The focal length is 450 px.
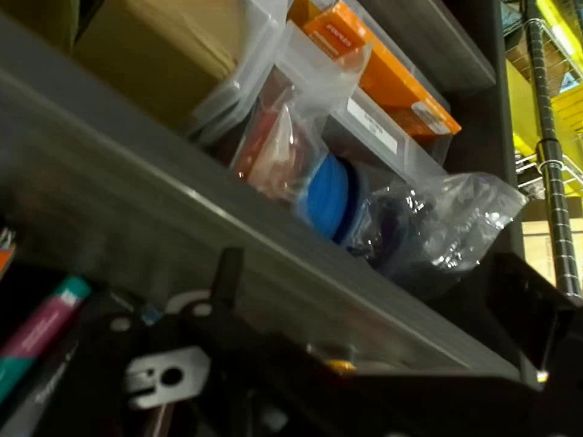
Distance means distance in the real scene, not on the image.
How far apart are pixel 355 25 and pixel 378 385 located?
0.436 metres

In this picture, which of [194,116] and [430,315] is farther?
[194,116]

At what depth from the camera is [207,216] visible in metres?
0.224

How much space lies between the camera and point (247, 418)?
0.098 meters

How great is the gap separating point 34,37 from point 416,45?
470mm

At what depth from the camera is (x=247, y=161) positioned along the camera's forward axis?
1.349 ft

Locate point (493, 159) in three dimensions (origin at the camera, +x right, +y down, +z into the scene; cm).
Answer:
(23.4, -6.8, 51.9)

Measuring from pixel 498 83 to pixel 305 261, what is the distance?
45.7cm

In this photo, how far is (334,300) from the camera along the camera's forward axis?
27.8 centimetres

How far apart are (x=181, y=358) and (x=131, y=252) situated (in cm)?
19.0

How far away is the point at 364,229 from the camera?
491mm

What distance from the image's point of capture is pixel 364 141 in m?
0.461

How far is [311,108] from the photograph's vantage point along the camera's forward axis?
424 millimetres

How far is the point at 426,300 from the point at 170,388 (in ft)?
1.392

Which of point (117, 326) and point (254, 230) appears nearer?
point (117, 326)

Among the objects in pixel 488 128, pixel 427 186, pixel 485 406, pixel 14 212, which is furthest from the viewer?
pixel 488 128

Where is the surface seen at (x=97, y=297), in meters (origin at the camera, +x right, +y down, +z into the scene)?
(-0.146, 0.060, 0.334)

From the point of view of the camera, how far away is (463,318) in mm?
454

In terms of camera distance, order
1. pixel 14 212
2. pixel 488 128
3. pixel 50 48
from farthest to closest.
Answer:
1. pixel 488 128
2. pixel 14 212
3. pixel 50 48

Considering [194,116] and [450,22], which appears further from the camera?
[450,22]

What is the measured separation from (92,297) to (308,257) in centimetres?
18.6

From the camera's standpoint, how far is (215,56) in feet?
1.073

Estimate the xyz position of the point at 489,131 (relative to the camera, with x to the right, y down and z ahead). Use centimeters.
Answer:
(24.0, -10.6, 54.4)
